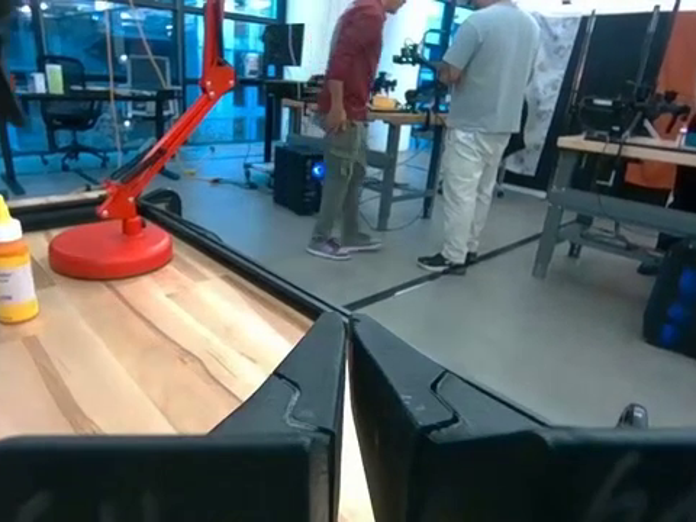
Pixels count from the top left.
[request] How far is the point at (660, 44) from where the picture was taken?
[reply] 2.8m
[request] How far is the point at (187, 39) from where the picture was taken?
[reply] 3.6m
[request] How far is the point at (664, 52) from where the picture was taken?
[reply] 2.8m
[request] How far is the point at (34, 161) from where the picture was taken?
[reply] 3.6m
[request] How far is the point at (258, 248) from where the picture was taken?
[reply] 2.6m
